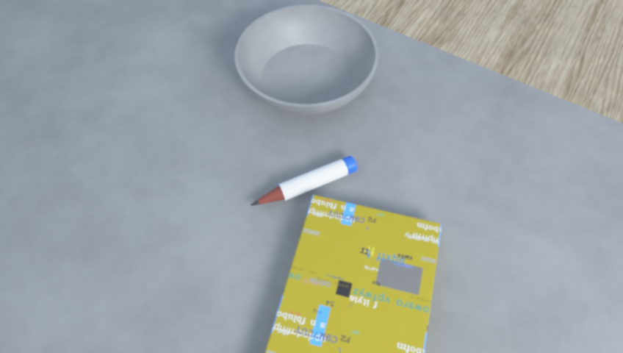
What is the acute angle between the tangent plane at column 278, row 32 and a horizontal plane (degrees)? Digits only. 56
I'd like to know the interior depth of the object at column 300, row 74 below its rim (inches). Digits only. 1.1
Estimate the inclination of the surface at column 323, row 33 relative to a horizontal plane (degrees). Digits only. 52
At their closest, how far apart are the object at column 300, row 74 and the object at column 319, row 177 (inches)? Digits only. 1.6
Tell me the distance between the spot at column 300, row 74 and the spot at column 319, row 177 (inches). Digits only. 4.4
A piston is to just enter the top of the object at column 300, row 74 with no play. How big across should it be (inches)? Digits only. 4.5
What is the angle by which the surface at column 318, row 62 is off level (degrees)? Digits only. 0
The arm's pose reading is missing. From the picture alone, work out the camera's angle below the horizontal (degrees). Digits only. 58
